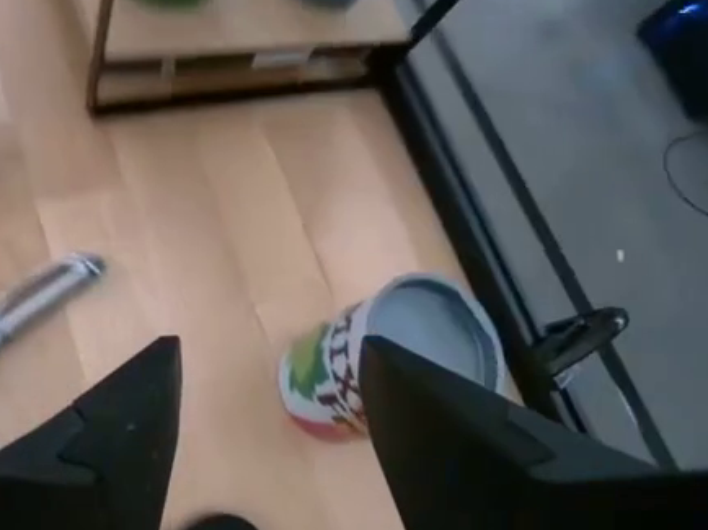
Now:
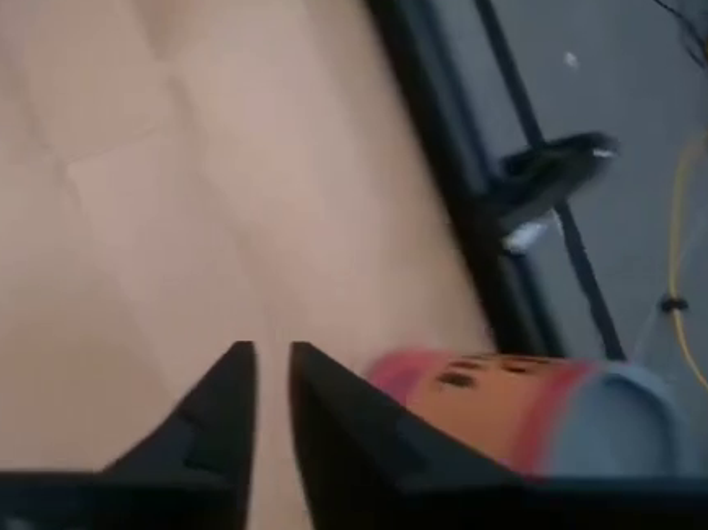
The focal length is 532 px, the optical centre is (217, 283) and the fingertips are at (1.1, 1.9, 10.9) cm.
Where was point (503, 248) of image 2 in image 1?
[555, 384]
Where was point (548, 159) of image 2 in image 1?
[580, 324]
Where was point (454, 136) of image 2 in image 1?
[508, 303]
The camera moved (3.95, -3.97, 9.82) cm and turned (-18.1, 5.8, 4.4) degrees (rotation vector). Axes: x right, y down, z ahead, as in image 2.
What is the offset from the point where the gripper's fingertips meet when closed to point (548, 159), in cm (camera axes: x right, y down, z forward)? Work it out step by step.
Same point in image 1: (580, 324)
Lens distortion: small
Corrected for the turn = (580, 324) rotated by (18.1, -5.8, -4.4) degrees = (512, 130)
Disparity in x = 512 − 548 = -36 px
Pixels from centre = 512 − 217 = 295 px
Depth = (focal length × move right − pixels from centre × move ahead) / disparity = (532 × 3.95 − 295 × 9.82) / (-36) = (2101.4 − 2896.9) / (-36) = -795.5 / (-36) = 22.1 cm
Right of the camera ≈ 13.9 cm
Down from the camera ≈ -5.3 cm
From the fingertips = (right, down, depth) − fingertips = (13.9, -5.3, 22.1) − (1.1, 1.9, 10.9) = (12.8, -7.2, 11.2) cm
If I closed now, would that point be between the fingertips? no
